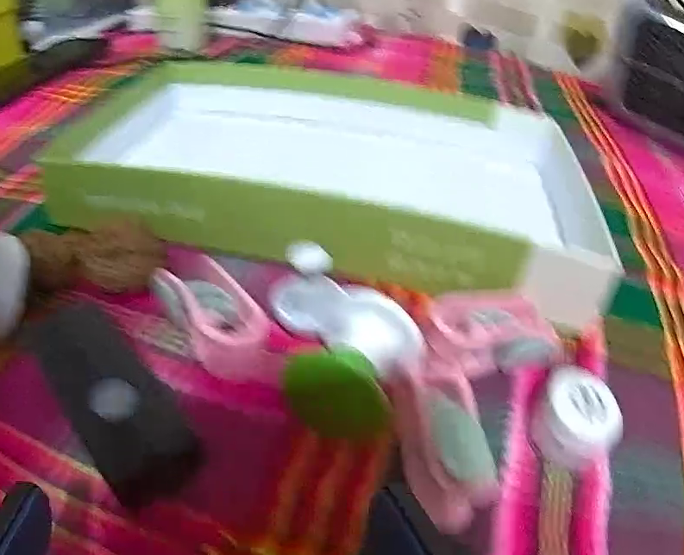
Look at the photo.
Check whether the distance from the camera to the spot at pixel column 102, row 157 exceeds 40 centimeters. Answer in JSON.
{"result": false}
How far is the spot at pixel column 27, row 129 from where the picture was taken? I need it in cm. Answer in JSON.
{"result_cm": 31.2}
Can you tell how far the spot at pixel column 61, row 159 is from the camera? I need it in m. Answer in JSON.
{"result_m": 0.214}
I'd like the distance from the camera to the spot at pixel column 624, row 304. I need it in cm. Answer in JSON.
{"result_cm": 22.3}
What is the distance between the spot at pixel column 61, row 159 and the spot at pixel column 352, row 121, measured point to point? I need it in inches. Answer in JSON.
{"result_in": 6.7}
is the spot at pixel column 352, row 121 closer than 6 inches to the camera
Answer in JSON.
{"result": false}
